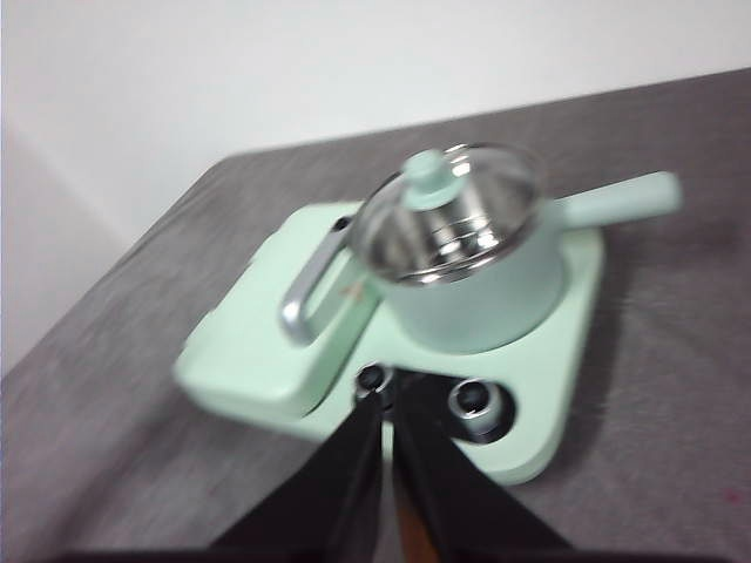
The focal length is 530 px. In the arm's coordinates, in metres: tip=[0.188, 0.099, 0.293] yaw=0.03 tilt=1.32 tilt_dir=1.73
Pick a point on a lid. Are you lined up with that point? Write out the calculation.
Lid: pixel (458, 208)
Spot straight below the gripper: below the picture
Offset right in the picture ~ 0.007 m
Offset up in the picture ~ 0.264 m
Picture right, in the arm's axes = (cos(yaw), sin(yaw)) = (cos(0.03), sin(0.03)) = (1.000, 0.030)
Picture up, in the arm's axes = (-sin(yaw), cos(yaw)) = (-0.030, 1.000)
Move = offset right * picture right + offset up * picture up = 0.007 * (1.000, 0.030) + 0.264 * (-0.030, 1.000) = (-0.001, 0.264) m
Goal = tip + move = (0.188, 0.099) + (-0.001, 0.264) = (0.187, 0.363) m
Distance to move = sqrt((-0.001)**2 + 0.264**2) = 0.264 m
Lined up (within 0.02 m)? 0.264 >= 0.02, so no
